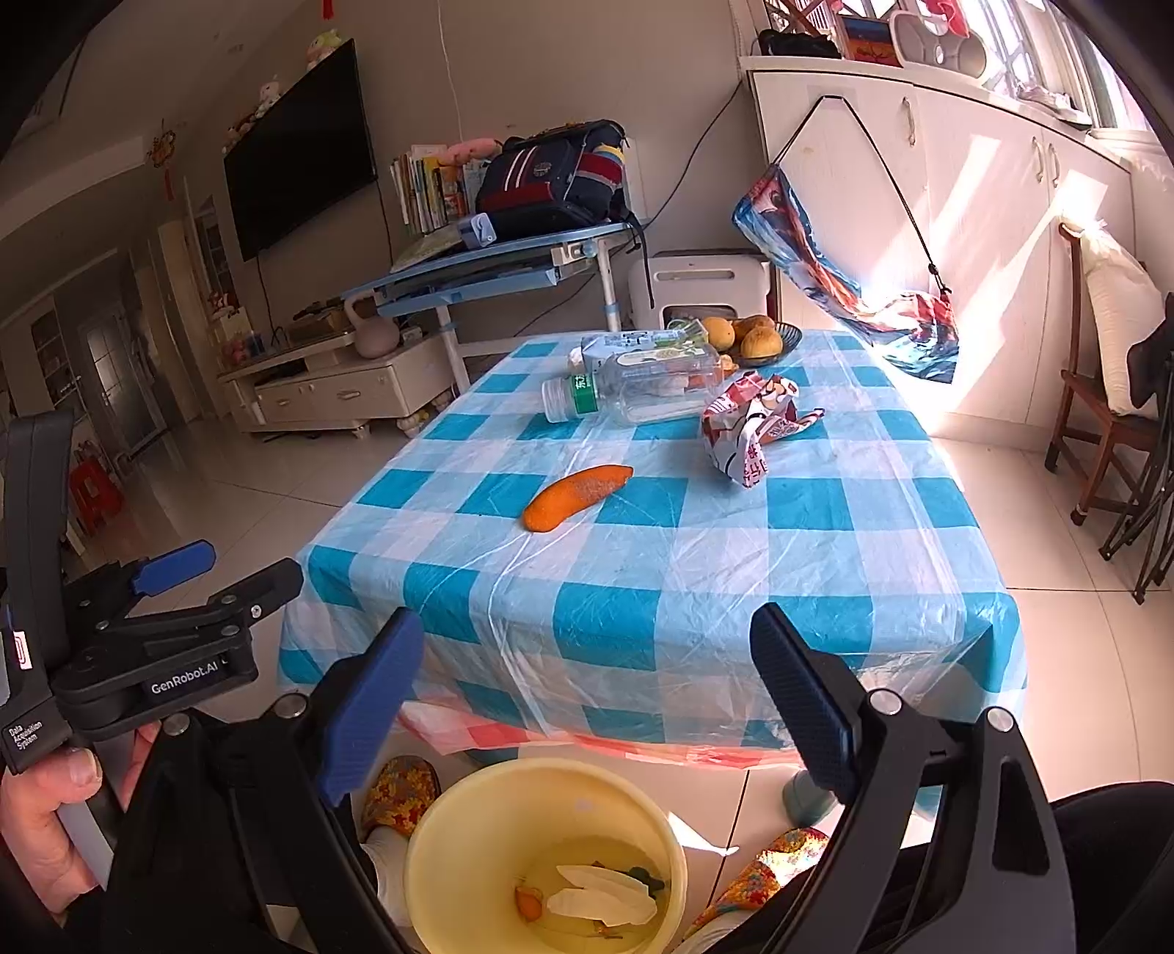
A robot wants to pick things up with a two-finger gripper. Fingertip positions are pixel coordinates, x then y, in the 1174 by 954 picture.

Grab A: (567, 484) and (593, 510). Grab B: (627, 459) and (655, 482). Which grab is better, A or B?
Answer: A

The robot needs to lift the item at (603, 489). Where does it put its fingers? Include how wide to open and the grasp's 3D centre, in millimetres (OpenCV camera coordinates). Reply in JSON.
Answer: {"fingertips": [[518, 519], [640, 476]], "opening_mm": 90, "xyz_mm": [-4, 4, 309]}

